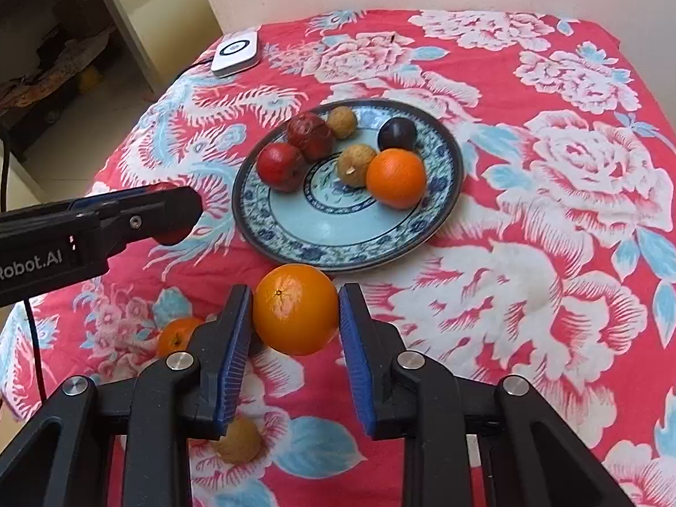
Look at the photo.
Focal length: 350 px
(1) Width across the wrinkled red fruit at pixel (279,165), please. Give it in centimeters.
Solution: Around 3.1cm across.
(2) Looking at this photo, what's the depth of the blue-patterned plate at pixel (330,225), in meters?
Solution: Depth: 0.208m.
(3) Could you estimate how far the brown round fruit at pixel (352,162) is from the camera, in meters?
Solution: The depth is 0.205m.
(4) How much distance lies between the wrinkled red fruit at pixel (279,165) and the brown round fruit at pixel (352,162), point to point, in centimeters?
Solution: About 4.6cm.
